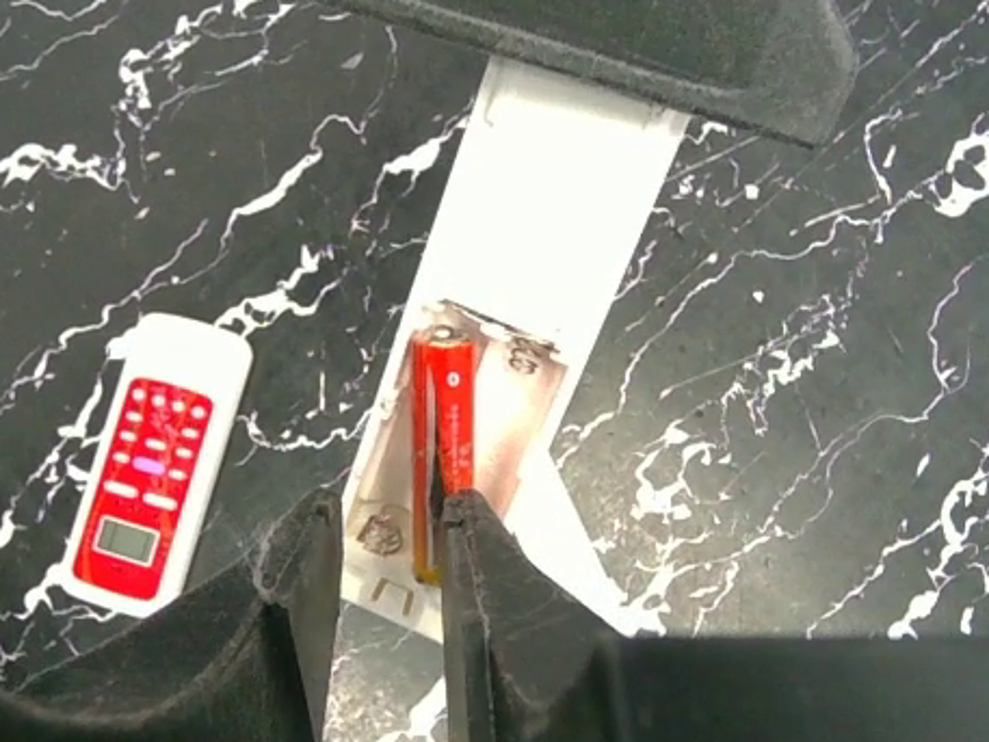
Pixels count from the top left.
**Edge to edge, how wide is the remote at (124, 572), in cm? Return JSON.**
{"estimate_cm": 5.4}

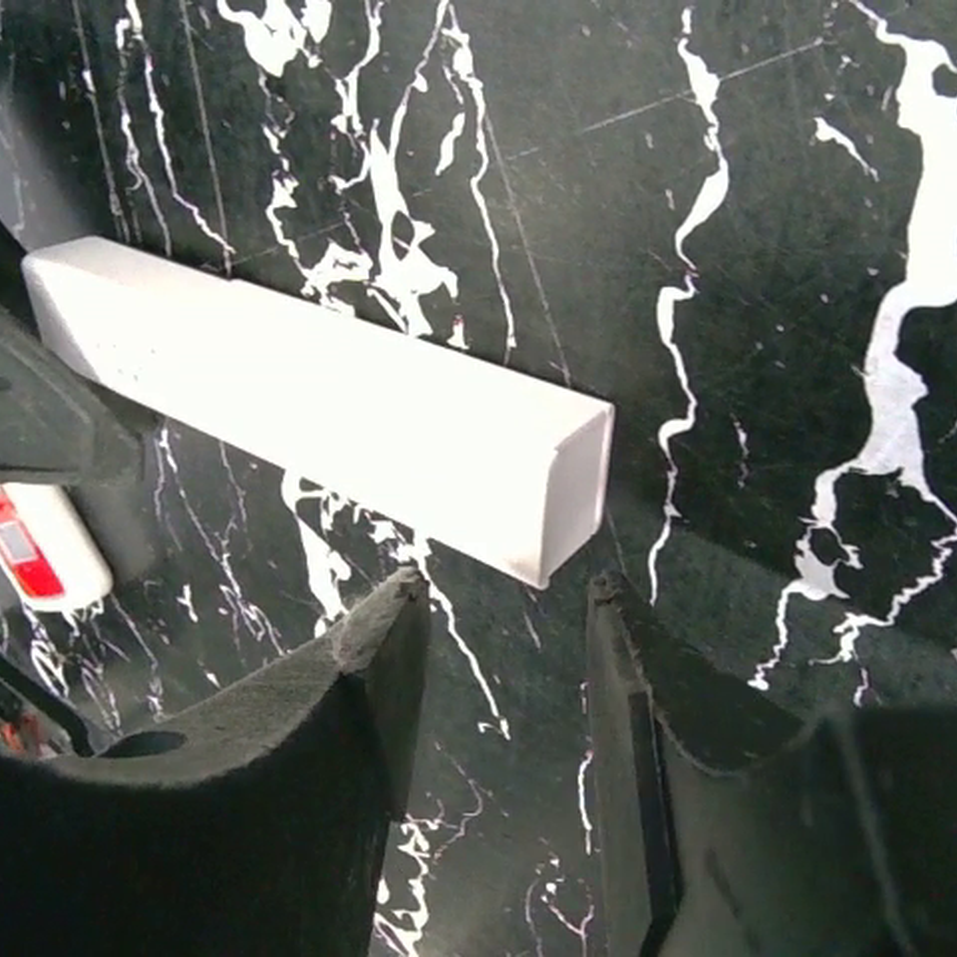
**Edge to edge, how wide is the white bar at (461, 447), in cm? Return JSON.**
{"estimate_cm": 3.5}

